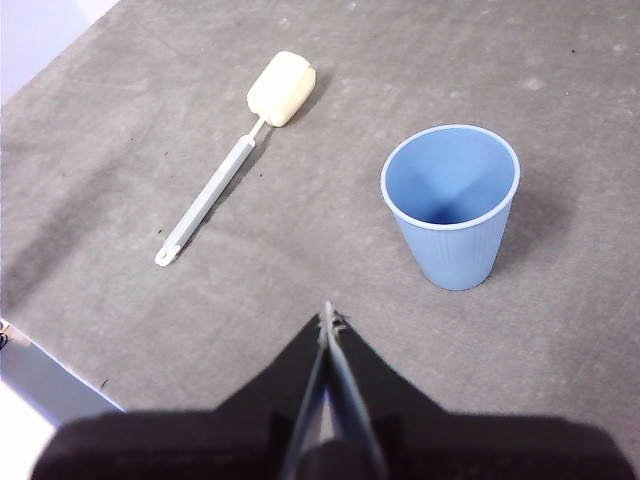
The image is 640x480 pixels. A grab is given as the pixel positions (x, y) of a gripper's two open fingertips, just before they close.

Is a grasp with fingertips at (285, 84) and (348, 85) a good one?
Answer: No

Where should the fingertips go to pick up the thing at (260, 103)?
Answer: [[246, 106], [306, 108]]

